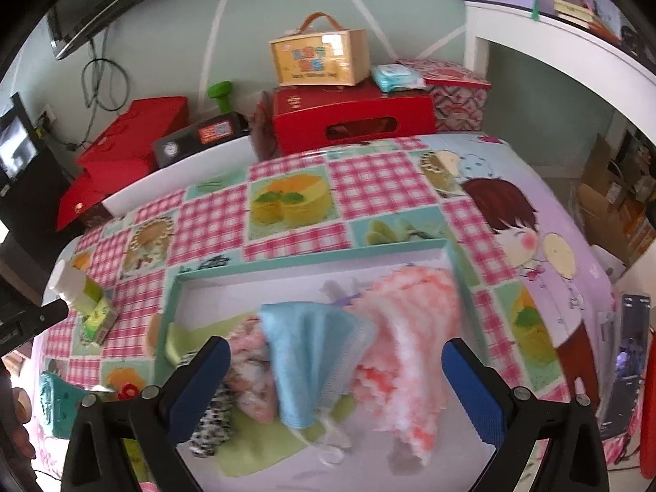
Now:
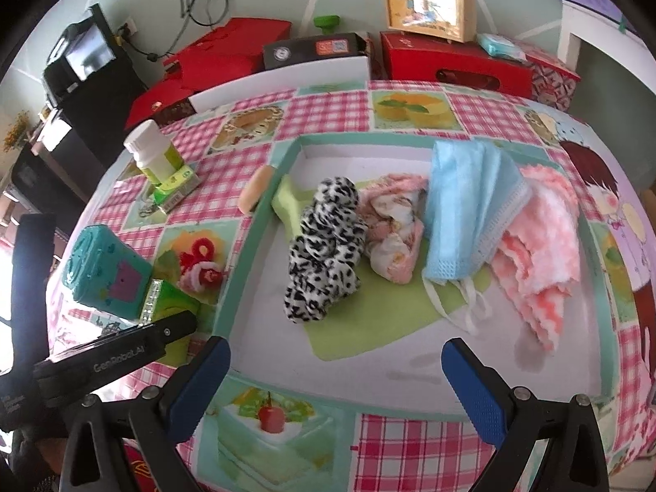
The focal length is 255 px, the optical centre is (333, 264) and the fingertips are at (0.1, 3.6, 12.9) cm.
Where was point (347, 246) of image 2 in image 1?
[211, 410]
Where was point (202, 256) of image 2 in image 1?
[130, 397]
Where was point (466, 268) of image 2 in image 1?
[310, 418]
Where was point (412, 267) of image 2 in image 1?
[272, 411]
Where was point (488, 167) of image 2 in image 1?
[312, 332]
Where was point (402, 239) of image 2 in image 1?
[257, 393]
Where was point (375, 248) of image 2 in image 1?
[240, 398]
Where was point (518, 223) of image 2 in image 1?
[373, 354]
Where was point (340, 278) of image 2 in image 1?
[212, 435]
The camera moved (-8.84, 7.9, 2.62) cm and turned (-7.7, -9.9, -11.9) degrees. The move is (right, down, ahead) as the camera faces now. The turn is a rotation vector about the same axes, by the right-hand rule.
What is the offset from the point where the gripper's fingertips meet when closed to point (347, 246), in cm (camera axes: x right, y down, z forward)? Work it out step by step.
Same point in image 1: (211, 410)
Lens distortion: too large to triangulate
Estimated depth ≈ 15.1 cm
Right of the camera = (x - centre x) × depth / focal length = (347 - 333) × 15.1 / 255 = 0.8 cm
Down from the camera = (y - centre y) × depth / focal length = (246 - 264) × 15.1 / 255 = -1.1 cm
Offset = (right, down, depth) - fingertips = (0.8, -1.1, 15.1) - (0.1, 3.6, 12.9) = (0.7, -4.7, 2.2) cm
Between the fingers? no
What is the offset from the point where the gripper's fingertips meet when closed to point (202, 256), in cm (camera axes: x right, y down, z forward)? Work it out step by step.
Same point in image 1: (130, 397)
Lens distortion: too large to triangulate
Estimated depth ≈ 20.7 cm
Right of the camera ≈ -11.8 cm
Down from the camera ≈ -0.7 cm
Offset = (right, down, depth) - fingertips = (-11.8, -0.7, 20.7) - (0.1, 3.6, 12.9) = (-11.9, -4.3, 7.8) cm
Between the fingers? no
